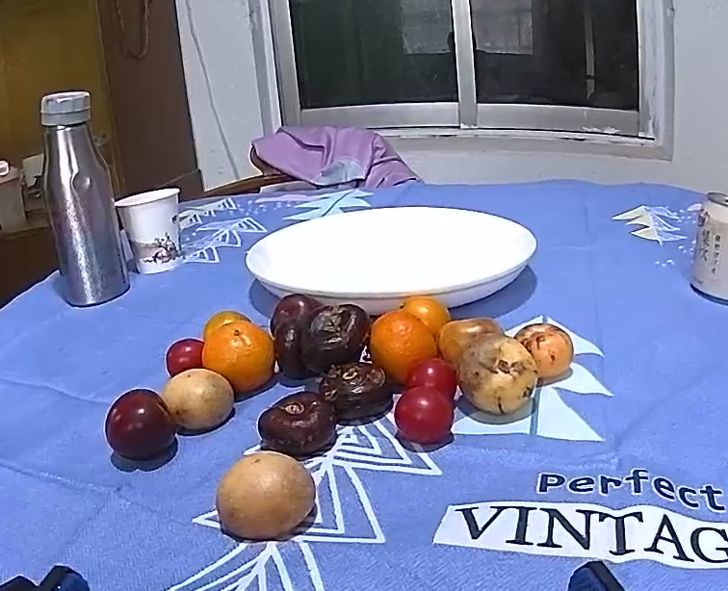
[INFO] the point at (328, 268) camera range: 56.3 centimeters
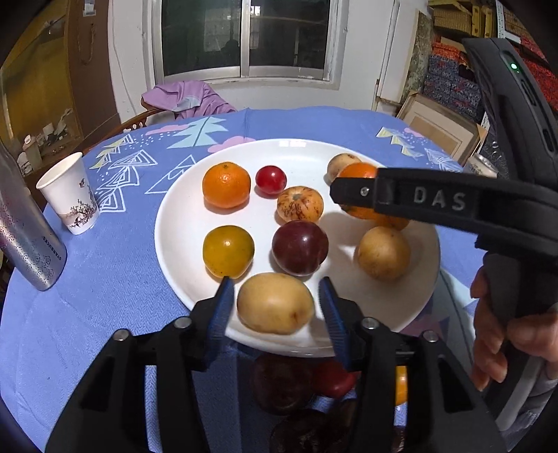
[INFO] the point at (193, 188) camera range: 20.2 centimeters
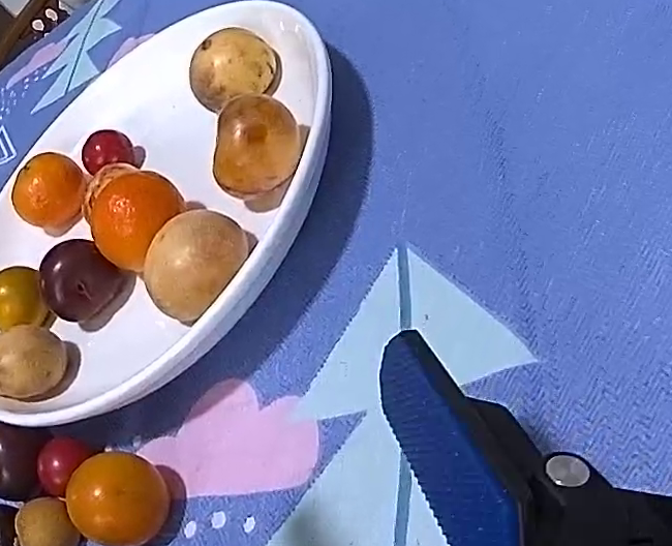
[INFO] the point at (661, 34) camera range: 21.6 centimeters
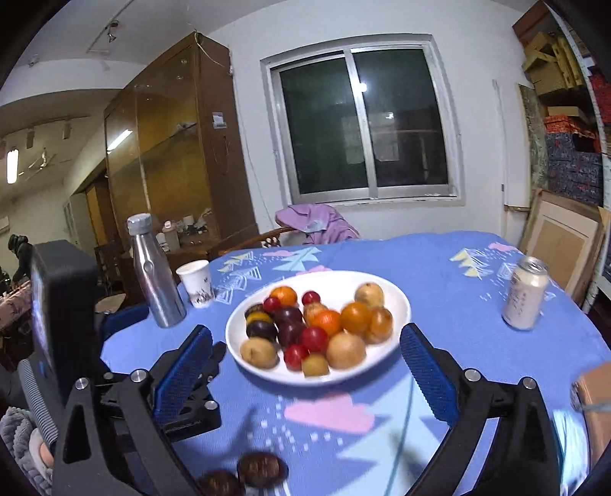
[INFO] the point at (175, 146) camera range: 118.5 centimeters
